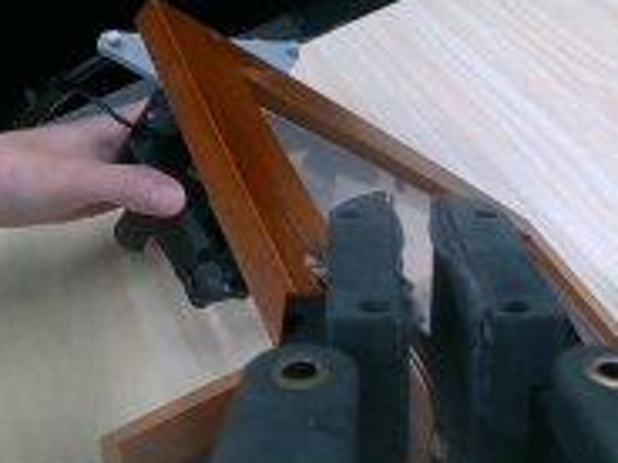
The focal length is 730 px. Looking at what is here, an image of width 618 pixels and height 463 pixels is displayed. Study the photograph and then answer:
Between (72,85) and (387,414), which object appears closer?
(387,414)

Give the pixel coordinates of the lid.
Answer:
(216, 145)

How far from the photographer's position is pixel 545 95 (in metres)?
0.451

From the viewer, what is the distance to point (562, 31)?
0.485 meters

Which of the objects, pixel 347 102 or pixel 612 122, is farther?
pixel 347 102

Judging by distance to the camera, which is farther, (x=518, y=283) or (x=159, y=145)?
(x=159, y=145)

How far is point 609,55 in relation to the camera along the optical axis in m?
0.457

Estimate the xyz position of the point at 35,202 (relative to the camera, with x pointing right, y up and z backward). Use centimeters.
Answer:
(-13.0, 1.4, -35.6)

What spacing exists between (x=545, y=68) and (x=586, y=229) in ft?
0.455

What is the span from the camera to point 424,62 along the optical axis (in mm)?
502

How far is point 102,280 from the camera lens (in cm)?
44.1

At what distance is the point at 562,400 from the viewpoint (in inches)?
2.75

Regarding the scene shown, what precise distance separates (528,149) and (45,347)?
0.300 m

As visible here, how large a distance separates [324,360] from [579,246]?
0.326 metres

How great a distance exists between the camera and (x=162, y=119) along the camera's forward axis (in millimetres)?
331

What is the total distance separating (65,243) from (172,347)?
4.89 inches

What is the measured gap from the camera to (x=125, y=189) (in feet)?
1.100

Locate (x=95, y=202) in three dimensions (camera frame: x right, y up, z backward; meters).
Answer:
(-0.103, 0.014, -0.359)
